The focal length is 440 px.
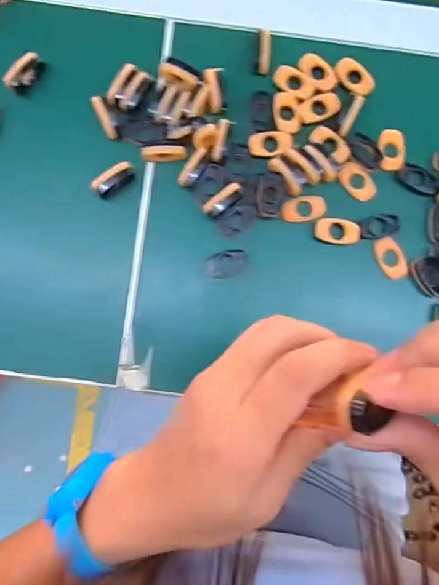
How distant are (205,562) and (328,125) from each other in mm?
305

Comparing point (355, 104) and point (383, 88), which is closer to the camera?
point (355, 104)

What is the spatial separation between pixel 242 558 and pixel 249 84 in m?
0.322

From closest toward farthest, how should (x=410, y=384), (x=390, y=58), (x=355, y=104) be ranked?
1. (x=410, y=384)
2. (x=355, y=104)
3. (x=390, y=58)

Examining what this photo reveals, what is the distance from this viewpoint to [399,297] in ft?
1.128

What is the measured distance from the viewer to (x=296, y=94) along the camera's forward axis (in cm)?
34.1

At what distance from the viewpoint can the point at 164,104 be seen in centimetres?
33.0

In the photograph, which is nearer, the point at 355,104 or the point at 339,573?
the point at 339,573

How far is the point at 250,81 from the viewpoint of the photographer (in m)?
0.345

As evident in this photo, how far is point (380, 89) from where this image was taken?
0.739 metres

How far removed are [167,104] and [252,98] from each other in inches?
2.67

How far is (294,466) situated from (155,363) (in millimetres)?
166

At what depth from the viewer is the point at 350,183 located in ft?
1.137

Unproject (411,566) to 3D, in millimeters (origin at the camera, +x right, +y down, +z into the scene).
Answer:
(97, 138, 226)

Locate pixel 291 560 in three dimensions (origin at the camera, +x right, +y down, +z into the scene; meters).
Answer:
(0.037, 0.136, 0.227)

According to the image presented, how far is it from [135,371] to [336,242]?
0.183m

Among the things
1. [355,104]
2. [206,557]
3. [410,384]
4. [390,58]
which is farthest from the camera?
[390,58]

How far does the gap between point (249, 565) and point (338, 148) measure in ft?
0.936

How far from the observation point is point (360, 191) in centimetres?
34.6

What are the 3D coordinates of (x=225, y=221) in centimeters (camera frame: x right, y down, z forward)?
(0.4, -5.6, 33.7)

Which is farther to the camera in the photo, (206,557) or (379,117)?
(379,117)

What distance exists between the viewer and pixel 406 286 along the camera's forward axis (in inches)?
13.49

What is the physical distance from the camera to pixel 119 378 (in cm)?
33.1
